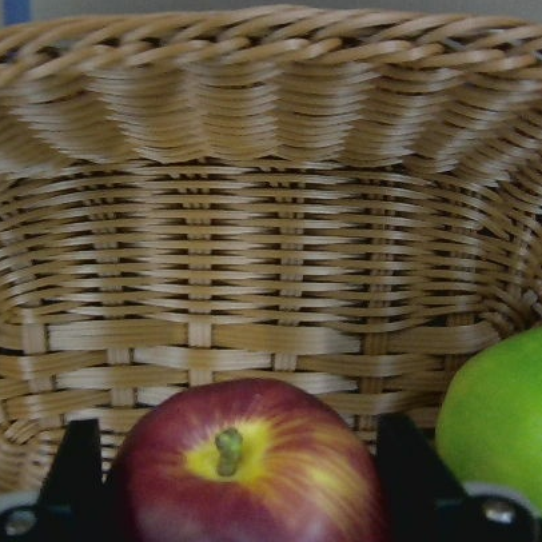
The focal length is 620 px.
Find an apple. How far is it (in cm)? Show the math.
Location: (239, 461)
Edges: (115, 460), (373, 460)
Size in pixels = 373 - 115 = 258 px
True size ~ 6.1 cm
Distance = focal length * true size / size in pixels = 620 * 6.1 / 258 = 14.7 cm
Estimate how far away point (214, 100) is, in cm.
19.1
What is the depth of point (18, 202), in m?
0.228
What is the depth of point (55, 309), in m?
0.234
